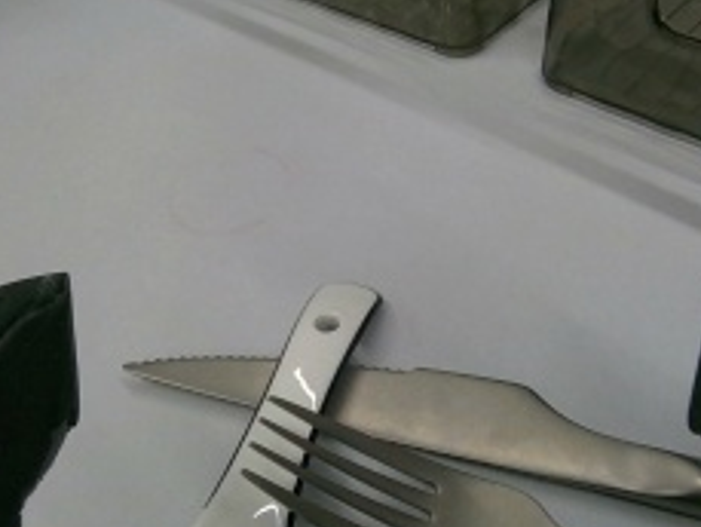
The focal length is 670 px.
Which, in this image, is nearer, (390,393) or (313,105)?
(390,393)

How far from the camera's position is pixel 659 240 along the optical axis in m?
0.178

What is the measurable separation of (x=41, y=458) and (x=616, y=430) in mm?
118

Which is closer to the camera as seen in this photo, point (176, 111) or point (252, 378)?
point (252, 378)

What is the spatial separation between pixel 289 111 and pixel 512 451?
0.140 m

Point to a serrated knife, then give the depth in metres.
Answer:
(463, 418), 0.149 metres

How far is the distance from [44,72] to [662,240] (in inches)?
9.46

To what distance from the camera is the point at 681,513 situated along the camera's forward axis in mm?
132

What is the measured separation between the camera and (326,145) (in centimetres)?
21.8

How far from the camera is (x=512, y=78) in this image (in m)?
0.229

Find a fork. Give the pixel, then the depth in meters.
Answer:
[402,485], 0.138 meters

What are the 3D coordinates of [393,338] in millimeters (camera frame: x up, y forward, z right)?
(-19, 168, 10)

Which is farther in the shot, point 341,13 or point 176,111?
point 341,13

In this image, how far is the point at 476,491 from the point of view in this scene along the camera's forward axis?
138mm

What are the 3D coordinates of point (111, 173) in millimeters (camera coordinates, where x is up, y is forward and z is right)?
(31, 222, -82)

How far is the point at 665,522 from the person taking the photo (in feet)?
0.434

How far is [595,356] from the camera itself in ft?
0.520

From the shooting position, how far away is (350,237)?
191 mm

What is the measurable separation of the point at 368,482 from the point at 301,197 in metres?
0.094
